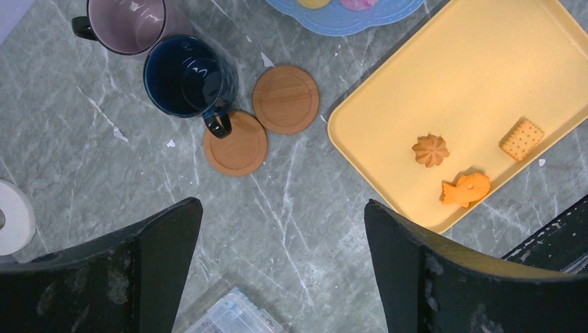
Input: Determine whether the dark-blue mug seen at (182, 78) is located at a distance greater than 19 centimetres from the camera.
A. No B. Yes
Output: B. Yes
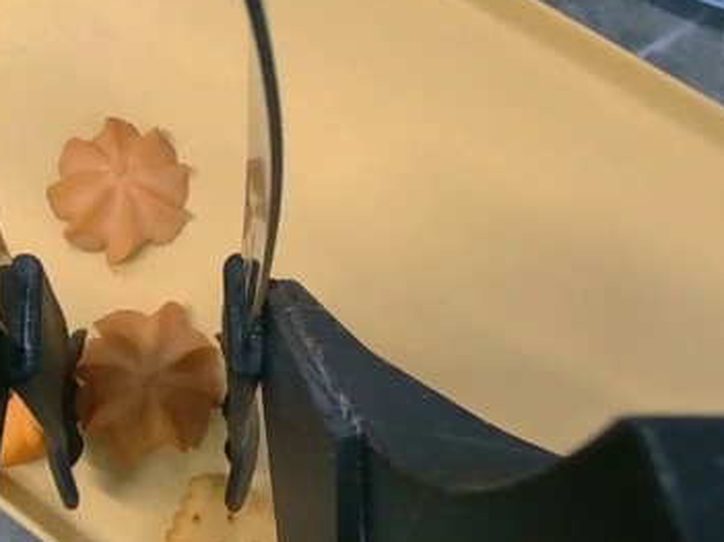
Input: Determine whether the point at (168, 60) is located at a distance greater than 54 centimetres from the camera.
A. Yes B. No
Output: B. No
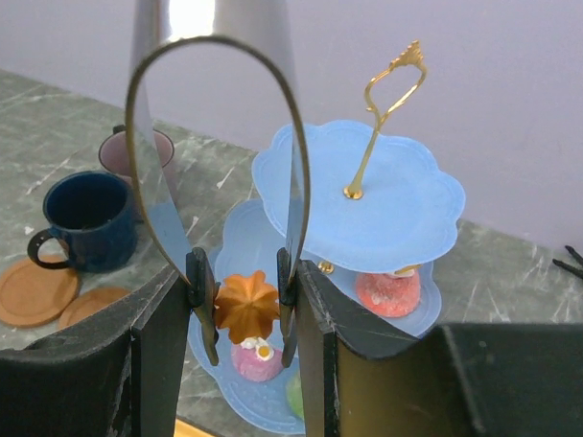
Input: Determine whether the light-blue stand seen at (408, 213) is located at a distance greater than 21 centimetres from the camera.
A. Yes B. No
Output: A. Yes
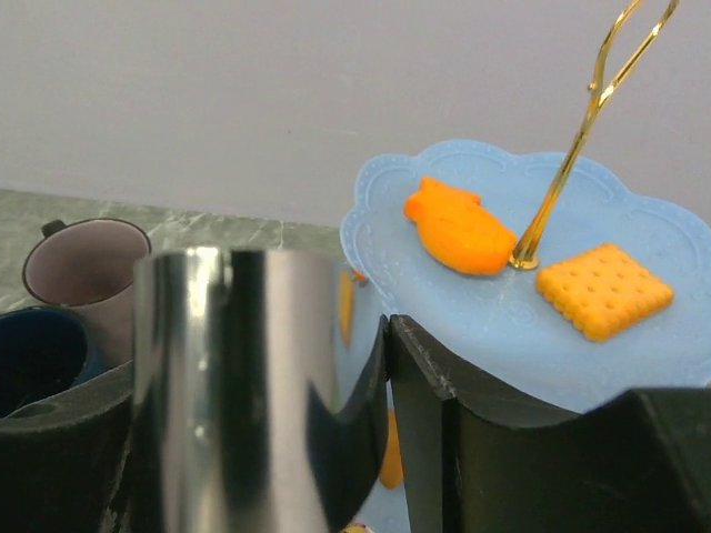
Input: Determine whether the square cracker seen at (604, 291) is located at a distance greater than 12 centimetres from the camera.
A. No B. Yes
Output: B. Yes
